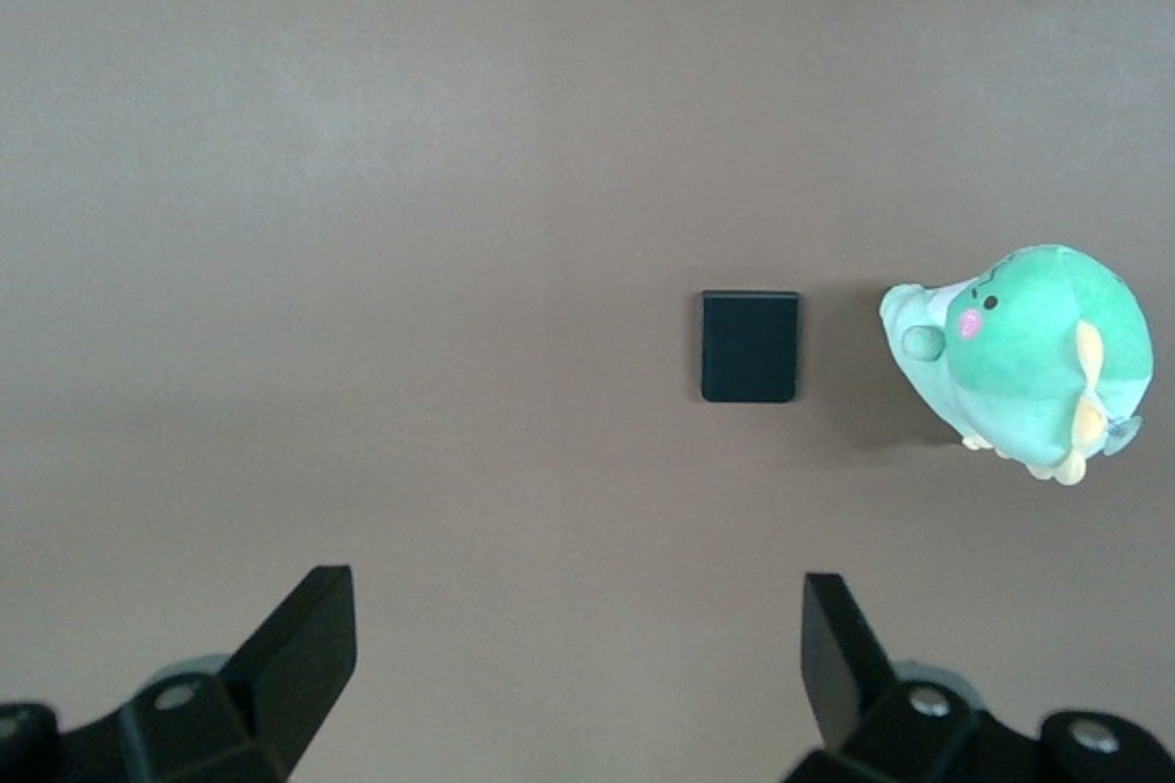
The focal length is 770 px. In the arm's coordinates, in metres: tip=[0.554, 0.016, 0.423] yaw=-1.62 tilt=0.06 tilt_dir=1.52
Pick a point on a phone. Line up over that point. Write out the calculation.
Phone: at (752, 346)
Where the gripper would land: (652, 326)
Offset right in the image ≈ 0.075 m
Offset up in the image ≈ -0.014 m
Image right, in the arm's axes = (cos(yaw), sin(yaw)) = (cos(-1.62), sin(-1.62)) = (-0.049, -0.999)
Image up, in the arm's axes = (-sin(yaw), cos(yaw)) = (0.999, -0.049)
Move = offset right × image right + offset up × image up = 0.075 × (-0.049, -0.999) + (-0.014) × (0.999, -0.049) = (-0.018, -0.074) m
Target = tip + move = (0.554, 0.016) + (-0.018, -0.074) = (0.536, -0.058) m
Length of the move = √((-0.018)² + (-0.074)²) = 0.076 m
Lined up already (within 0.02 m)? 0.076 ≥ 0.02, so no
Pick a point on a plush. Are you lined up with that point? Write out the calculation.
Plush: at (1026, 354)
Where the gripper would land: (652, 326)
Offset right in the image ≈ 0.204 m
Offset up in the image ≈ 0.007 m (as if seen from straight overhead; perspective puts the point's pixel below the landing spot)
Image right, in the arm's axes = (cos(yaw), sin(yaw)) = (cos(-1.62), sin(-1.62)) = (-0.049, -0.999)
Image up, in the arm's axes = (-sin(yaw), cos(yaw)) = (0.999, -0.049)
Move = offset right × image right + offset up × image up = 0.204 × (-0.049, -0.999) + 0.007 × (0.999, -0.049) = (-0.003, -0.204) m
Target = tip + move = (0.554, 0.016) + (-0.003, -0.204) = (0.551, -0.188) m
Length of the move = √((-0.003)² + (-0.204)²) = 0.204 m
Lined up (within 0.02 m)? 0.204 ≥ 0.02, so no
